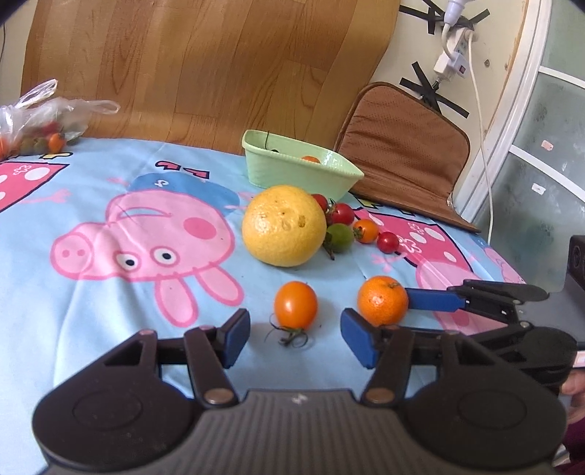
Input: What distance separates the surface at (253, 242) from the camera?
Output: around 20.6 centimetres
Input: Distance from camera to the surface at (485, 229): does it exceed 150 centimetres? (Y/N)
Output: N
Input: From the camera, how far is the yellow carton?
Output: I can't find the yellow carton in this picture.
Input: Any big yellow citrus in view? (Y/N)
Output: Y
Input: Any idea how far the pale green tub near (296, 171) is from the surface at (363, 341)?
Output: around 27.2 centimetres
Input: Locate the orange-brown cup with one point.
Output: This photo doesn't show any orange-brown cup.
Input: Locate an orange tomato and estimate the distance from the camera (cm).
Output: (295, 305), 17.0 centimetres
